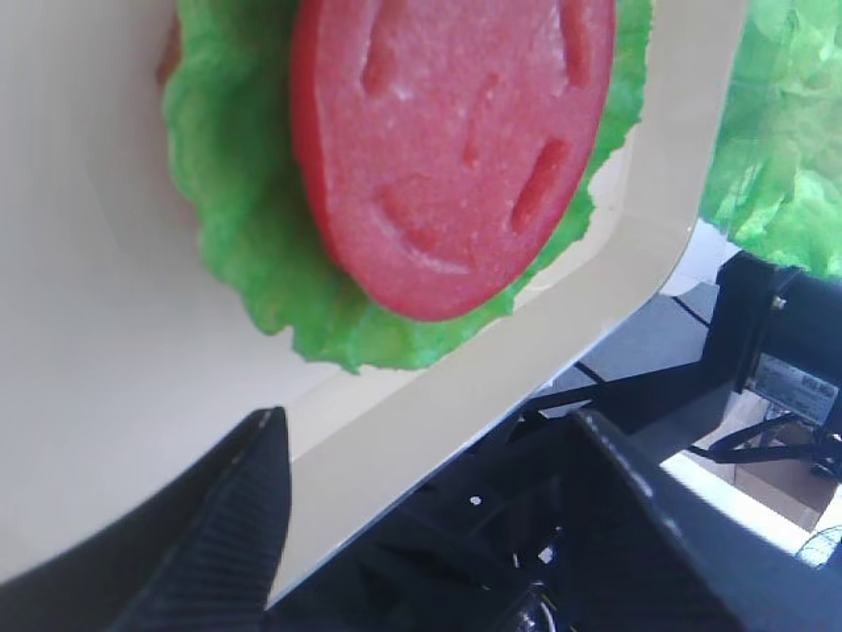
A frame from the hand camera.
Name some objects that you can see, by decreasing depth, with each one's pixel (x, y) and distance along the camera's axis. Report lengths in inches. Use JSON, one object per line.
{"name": "green lettuce leaf", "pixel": [774, 183], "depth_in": 9.9}
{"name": "white tray", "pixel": [123, 361], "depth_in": 4.9}
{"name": "red tomato slice", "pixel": [440, 145], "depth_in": 4.4}
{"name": "green lettuce leaf", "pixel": [226, 99], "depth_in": 3.6}

